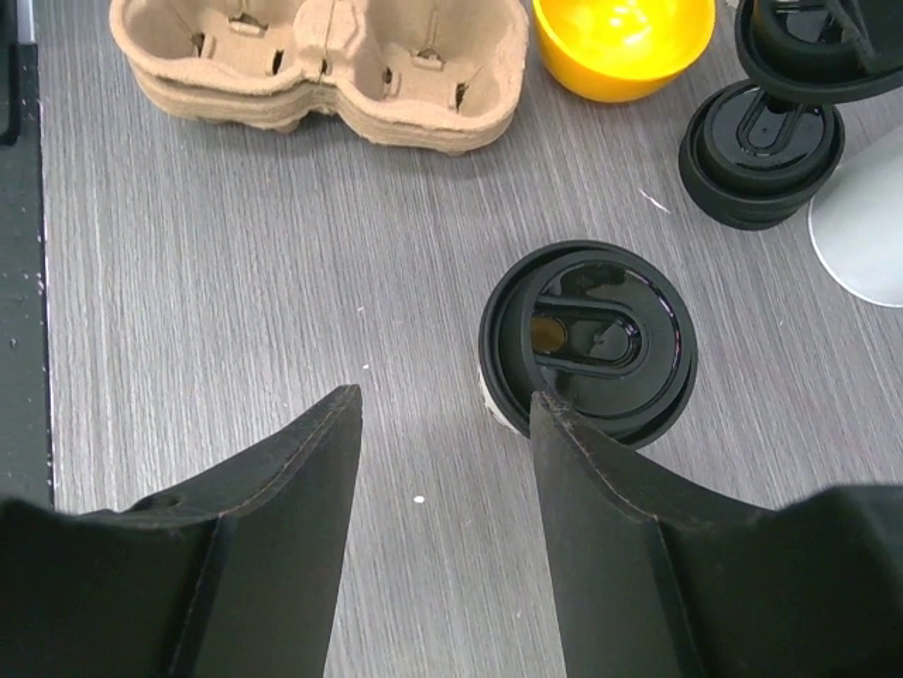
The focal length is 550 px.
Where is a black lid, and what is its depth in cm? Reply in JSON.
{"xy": [584, 324], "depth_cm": 21.2}
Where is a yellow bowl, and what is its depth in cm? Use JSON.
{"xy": [613, 50], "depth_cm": 35.8}
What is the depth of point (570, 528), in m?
0.10
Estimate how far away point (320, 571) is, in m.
0.11
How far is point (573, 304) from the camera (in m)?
0.21
